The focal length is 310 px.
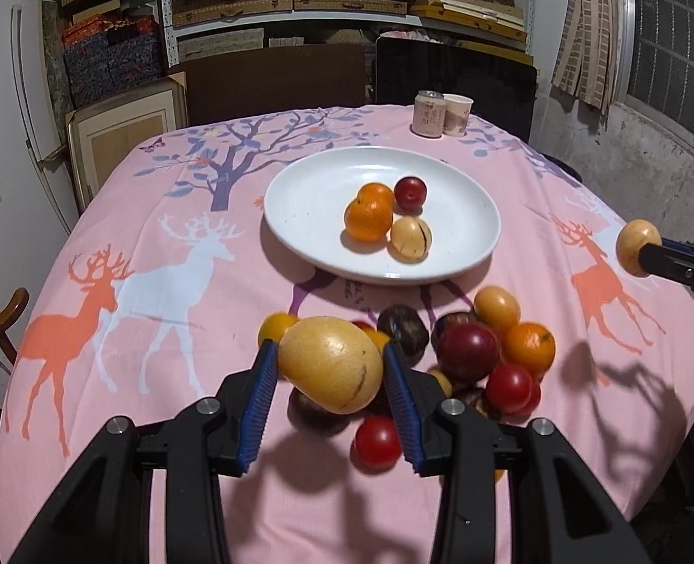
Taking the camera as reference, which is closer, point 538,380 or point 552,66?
point 538,380

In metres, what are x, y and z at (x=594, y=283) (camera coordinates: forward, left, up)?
(0.285, -0.297, -0.005)

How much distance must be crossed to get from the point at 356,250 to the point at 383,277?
6.9cm

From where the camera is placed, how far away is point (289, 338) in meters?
0.12

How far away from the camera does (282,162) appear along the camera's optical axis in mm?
441

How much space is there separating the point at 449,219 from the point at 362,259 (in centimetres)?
12.7

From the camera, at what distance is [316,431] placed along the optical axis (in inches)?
7.16

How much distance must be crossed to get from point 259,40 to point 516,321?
147.4cm

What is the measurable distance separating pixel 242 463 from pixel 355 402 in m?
0.05

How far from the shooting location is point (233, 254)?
0.968 ft

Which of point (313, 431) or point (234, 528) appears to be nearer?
point (234, 528)

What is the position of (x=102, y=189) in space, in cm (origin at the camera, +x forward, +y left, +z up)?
(39.1, 41.6, 15.6)

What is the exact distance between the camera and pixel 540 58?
1.19 m

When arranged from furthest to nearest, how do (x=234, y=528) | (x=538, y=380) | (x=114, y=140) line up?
(x=114, y=140) > (x=538, y=380) > (x=234, y=528)

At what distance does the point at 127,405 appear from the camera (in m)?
0.17

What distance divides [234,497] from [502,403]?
0.17 meters

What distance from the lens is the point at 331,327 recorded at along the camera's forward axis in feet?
0.38

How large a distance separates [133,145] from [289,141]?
106.5 centimetres

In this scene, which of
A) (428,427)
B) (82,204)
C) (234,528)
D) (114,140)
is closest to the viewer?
(428,427)

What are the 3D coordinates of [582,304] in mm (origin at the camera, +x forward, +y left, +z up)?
(263, -254, -26)

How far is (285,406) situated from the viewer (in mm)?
193

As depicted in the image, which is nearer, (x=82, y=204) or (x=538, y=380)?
(x=538, y=380)

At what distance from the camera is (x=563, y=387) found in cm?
19.6
